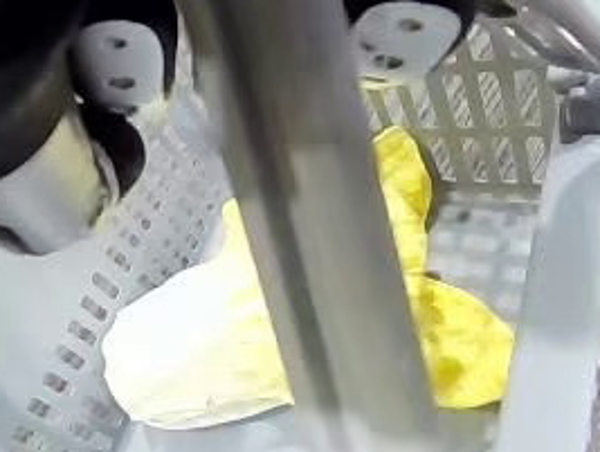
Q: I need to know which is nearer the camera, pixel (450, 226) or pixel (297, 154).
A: Pixel (297, 154)
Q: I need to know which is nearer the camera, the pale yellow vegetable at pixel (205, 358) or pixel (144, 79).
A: Pixel (144, 79)
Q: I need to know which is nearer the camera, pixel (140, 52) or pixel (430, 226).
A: Pixel (140, 52)
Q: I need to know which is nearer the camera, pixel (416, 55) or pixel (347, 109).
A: Pixel (347, 109)
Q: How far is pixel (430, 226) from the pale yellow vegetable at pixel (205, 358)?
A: About 132 mm
